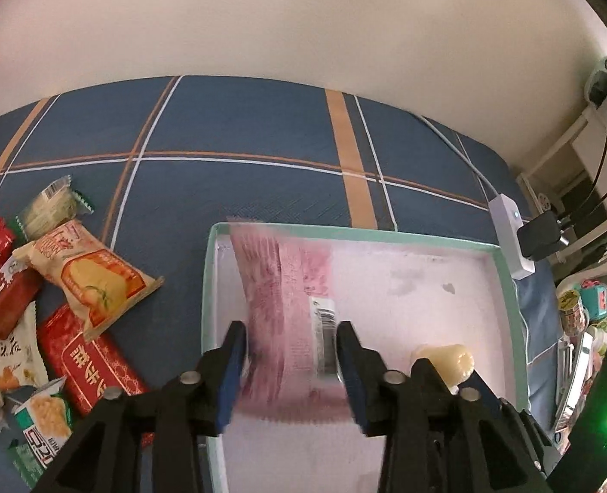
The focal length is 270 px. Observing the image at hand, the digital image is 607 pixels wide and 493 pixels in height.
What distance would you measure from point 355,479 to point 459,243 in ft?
0.707

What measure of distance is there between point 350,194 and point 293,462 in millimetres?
219

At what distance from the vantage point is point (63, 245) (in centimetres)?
11.1

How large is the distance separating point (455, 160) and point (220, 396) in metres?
0.401

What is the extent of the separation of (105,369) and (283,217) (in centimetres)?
16.9

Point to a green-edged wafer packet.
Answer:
(54, 206)

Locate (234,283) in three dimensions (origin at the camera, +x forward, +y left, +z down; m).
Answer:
(0.168, 0.045, 0.024)

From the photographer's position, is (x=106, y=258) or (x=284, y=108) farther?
(x=284, y=108)

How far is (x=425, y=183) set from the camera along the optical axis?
0.909 ft

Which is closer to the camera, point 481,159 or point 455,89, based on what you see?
point 455,89

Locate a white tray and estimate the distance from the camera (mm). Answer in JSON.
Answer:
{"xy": [509, 301], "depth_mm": 214}

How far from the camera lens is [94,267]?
0.381ft

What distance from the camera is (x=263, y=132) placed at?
24.2 centimetres

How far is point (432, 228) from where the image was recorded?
0.815 ft

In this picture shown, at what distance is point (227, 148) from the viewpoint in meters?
0.222

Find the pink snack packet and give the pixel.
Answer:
[286,310]

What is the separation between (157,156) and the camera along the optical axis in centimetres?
20.0

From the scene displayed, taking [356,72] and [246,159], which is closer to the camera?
[246,159]

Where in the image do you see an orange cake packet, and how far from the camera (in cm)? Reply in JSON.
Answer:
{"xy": [93, 275], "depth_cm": 11.2}

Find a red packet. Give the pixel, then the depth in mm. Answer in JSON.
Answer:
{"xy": [88, 365], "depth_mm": 111}

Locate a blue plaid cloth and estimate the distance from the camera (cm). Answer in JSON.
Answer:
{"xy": [247, 138], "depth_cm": 23.3}

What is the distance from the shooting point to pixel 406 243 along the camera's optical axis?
8.02 inches

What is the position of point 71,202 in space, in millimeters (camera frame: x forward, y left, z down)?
(144, 178, -38)
